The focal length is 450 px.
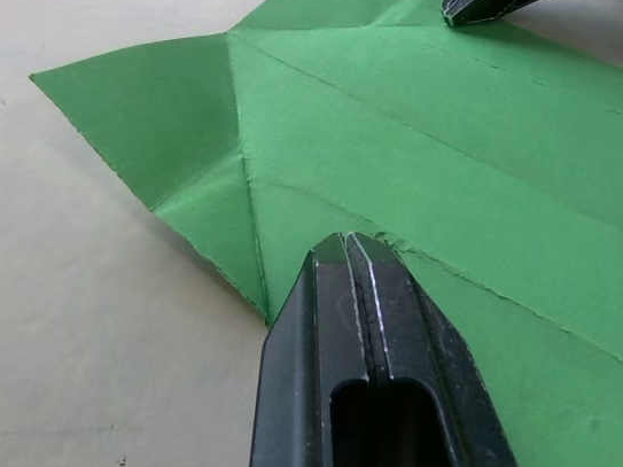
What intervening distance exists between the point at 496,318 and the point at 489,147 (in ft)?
0.169

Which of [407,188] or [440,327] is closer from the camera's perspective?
[440,327]

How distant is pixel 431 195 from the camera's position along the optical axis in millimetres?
113

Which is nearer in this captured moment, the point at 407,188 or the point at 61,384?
the point at 61,384

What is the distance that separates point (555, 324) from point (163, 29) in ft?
0.450

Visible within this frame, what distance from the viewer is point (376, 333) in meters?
0.063

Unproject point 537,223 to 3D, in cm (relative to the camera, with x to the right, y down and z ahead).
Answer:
(5.6, -0.3, 11.1)

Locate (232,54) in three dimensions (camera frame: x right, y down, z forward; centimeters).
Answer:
(-2.4, -5.4, 13.6)

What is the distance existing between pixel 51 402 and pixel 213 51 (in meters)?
0.102

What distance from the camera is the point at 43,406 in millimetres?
83

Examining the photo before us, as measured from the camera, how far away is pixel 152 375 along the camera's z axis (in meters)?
0.087

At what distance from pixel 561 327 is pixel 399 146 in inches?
2.29

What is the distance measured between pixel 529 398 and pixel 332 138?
75mm

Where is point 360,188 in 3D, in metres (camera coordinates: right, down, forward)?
(0.012, -0.011, 0.112)

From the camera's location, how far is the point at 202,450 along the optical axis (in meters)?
0.081

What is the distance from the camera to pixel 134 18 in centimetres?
14.3

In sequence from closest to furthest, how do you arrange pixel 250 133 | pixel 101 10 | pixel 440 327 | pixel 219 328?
pixel 440 327 < pixel 219 328 < pixel 250 133 < pixel 101 10

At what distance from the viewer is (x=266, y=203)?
0.347 ft

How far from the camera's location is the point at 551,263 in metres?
0.105

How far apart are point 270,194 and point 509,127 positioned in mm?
73

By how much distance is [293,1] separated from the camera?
156mm

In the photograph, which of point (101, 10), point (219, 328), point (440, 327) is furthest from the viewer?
point (101, 10)
